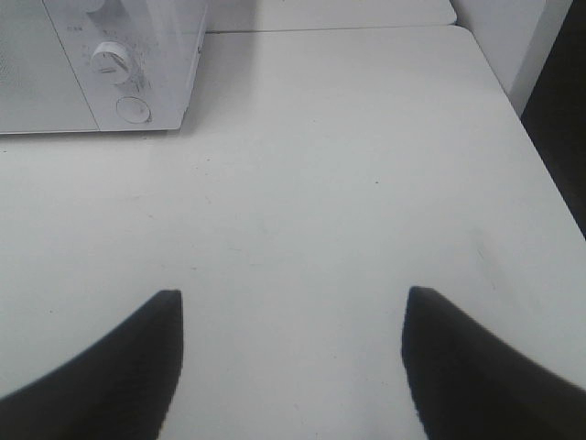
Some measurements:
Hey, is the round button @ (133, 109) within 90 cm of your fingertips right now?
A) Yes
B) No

A) Yes

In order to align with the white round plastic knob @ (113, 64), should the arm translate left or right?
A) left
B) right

A) left

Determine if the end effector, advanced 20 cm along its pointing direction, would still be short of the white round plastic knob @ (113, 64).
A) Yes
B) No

A) Yes

